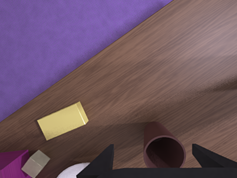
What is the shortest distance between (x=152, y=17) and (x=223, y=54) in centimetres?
17.8

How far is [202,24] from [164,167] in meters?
0.304

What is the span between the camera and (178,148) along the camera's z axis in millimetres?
288

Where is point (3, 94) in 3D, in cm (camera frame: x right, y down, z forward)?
(-99.7, 4.5, 139.8)

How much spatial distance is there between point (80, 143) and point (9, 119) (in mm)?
185

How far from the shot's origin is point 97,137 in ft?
1.263

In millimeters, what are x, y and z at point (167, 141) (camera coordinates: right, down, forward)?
(107, 113, 342)

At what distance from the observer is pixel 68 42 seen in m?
1.307

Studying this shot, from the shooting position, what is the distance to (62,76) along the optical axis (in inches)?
52.87

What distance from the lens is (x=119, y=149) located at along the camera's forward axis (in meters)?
0.385

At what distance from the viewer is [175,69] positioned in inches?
13.92

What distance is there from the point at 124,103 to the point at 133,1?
1.134 m

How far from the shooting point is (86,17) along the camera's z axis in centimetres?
127.3

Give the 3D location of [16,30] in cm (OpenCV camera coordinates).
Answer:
(-84.8, -48.7, 132.7)

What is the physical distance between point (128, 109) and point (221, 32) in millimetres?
268

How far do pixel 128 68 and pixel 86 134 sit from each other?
0.616ft

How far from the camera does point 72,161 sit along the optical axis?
0.397m

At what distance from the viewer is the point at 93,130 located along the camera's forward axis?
38.3cm
